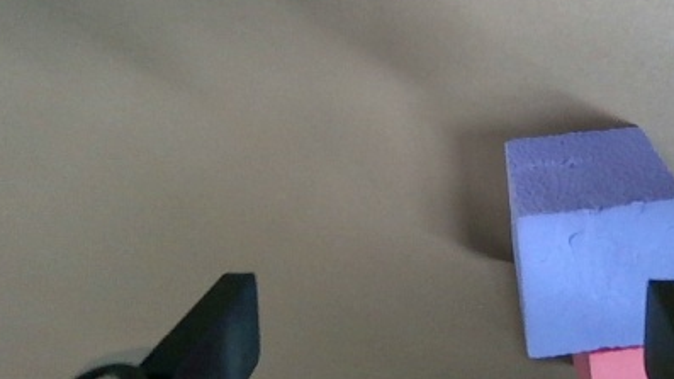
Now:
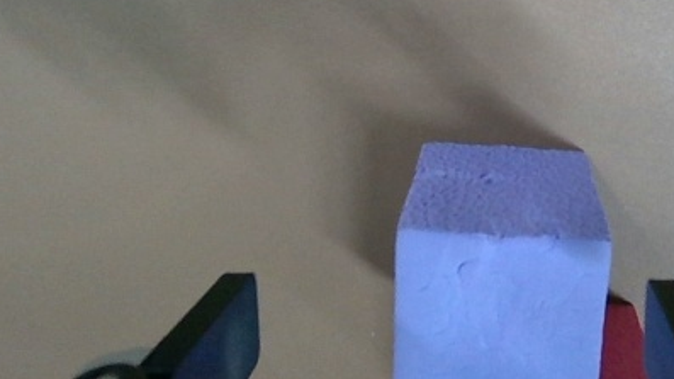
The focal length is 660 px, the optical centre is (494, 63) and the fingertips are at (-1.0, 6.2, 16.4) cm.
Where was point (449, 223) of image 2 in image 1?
[556, 205]
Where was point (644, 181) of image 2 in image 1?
out of view
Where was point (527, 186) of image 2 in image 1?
[604, 164]
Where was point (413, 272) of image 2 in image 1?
[534, 249]
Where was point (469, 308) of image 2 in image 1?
[581, 269]
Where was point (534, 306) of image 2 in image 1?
[632, 259]
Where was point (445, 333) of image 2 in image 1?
[564, 293]
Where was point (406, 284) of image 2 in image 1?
[529, 259]
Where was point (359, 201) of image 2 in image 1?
[455, 199]
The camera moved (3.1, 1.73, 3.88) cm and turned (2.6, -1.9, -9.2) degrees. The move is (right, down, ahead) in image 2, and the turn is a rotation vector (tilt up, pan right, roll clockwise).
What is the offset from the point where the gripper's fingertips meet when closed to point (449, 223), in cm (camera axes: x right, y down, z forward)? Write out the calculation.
In image 1: (556, 205)
Lens distortion: small
Without the rotation = (556, 205) rotated by (-2.6, 1.9, 9.2) degrees = (553, 247)
Disparity in x = 553 - 449 = 104 px
Pixels from centre = 553 - 494 = 59 px
Depth = (focal length × move right - pixels from centre × move ahead) / disparity = (660 × 3.1 - 59 × 3.88) / 104 = (2046 - 228.92) / 104 = 1817.08 / 104 = 17.5 cm
Right of the camera = (x - centre x) × depth / focal length = (449 - 494) × 17.5 / 660 = -1.2 cm
Down from the camera = (y - centre y) × depth / focal length = (223 - 63) × 17.5 / 660 = 4.2 cm
From the fingertips = (right, down, depth) - fingertips = (-1.2, 4.2, 17.5) - (-1.0, 6.2, 16.4) = (-0.2, -2.0, 1.1) cm
Between the fingers? no
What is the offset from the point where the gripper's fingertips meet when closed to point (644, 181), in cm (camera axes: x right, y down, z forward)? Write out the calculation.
In image 1: out of view, so can't triangulate
Estimated depth ≈ 23.3 cm
Right of the camera = (x - centre x) × depth / focal length = (644 - 494) × 23.3 / 660 = 5.3 cm
Down from the camera = (y - centre y) × depth / focal length = (181 - 63) × 23.3 / 660 = 4.2 cm
From the fingertips = (right, down, depth) - fingertips = (5.3, 4.2, 23.3) - (-1.0, 6.2, 16.4) = (6.3, -2.0, 6.9) cm
Between the fingers? no
